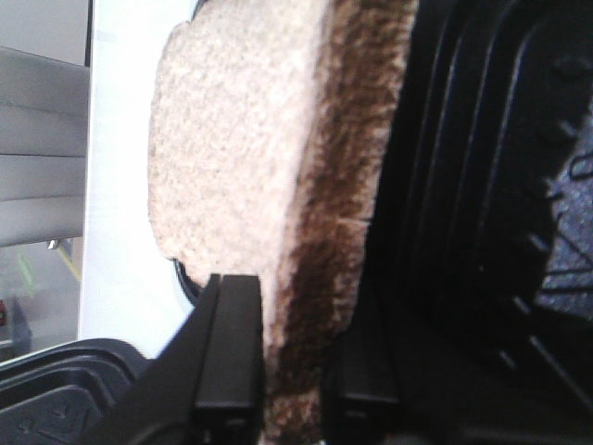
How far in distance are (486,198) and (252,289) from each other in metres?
0.056

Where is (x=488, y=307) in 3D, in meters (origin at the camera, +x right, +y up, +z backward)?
(0.043, -0.024, -0.103)

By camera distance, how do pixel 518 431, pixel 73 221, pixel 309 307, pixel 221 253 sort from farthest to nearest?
pixel 73 221, pixel 221 253, pixel 309 307, pixel 518 431

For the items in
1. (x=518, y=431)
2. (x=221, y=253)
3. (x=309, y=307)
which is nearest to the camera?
(x=518, y=431)

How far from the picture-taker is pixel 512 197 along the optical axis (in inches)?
3.89

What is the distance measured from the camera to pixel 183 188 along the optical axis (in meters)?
0.164

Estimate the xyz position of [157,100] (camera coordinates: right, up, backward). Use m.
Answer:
(-0.057, 0.042, -0.188)

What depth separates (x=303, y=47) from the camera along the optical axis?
0.082 m

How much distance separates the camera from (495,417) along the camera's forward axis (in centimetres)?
6.9

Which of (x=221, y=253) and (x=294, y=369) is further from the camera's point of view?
(x=221, y=253)

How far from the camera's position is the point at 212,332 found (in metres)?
0.089

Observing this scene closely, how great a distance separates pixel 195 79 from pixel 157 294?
0.240m

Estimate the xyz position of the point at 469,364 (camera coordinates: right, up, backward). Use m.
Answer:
(0.030, -0.029, -0.080)

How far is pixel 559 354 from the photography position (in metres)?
0.093

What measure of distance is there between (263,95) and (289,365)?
0.202 feet

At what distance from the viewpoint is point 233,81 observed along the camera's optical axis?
0.417ft

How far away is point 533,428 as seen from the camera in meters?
0.066

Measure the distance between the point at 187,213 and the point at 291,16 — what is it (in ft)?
0.295

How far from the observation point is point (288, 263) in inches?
3.31

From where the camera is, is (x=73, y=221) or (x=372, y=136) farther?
(x=73, y=221)

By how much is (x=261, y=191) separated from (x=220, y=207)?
0.031 m

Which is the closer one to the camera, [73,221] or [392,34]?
[392,34]

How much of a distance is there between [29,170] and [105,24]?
96.6 cm
